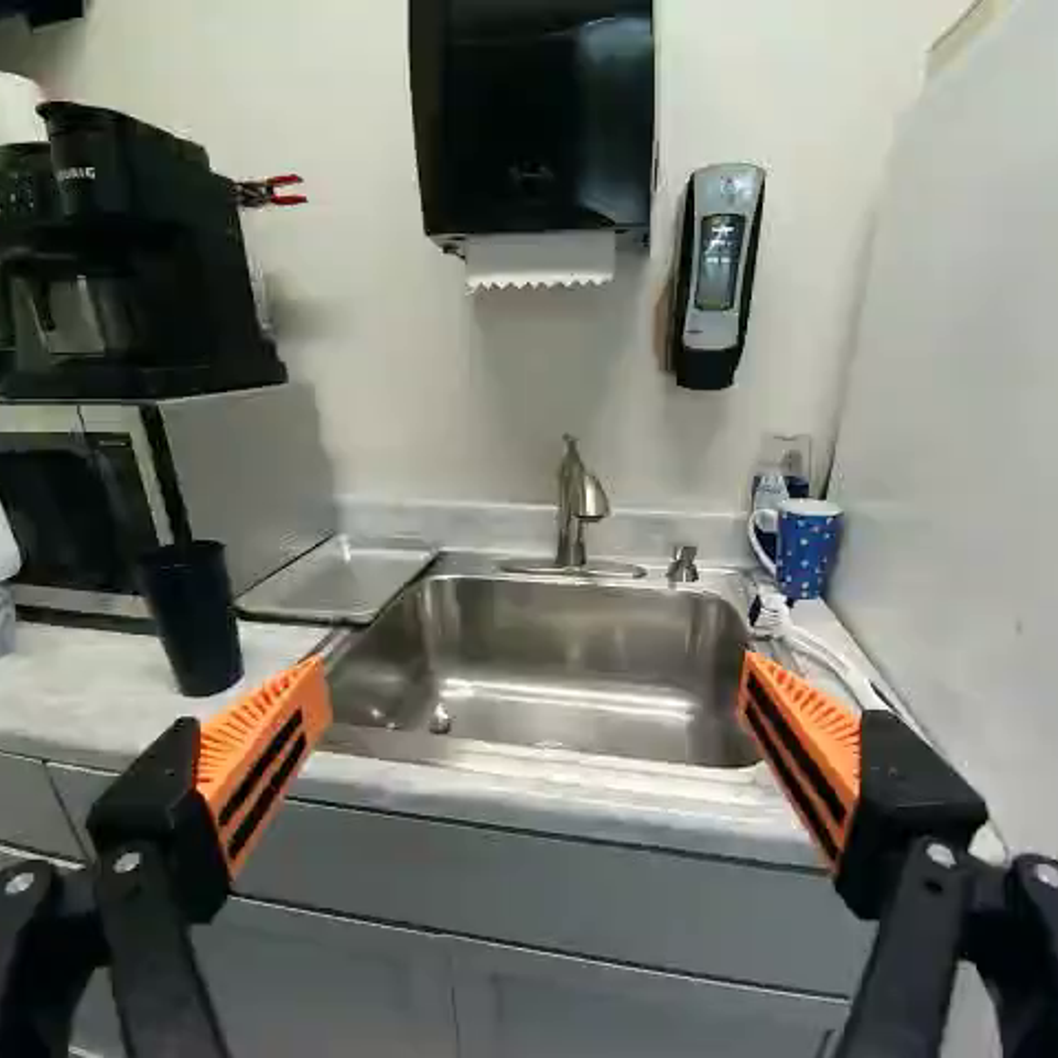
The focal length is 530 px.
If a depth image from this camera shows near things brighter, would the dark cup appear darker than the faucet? No
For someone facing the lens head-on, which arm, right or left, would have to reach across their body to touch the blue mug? Right
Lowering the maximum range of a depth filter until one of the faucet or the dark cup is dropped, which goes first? The faucet
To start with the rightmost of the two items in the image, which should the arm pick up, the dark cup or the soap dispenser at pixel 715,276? The soap dispenser
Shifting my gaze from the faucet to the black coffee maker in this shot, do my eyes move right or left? Left
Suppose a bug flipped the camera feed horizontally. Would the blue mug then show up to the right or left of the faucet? Left
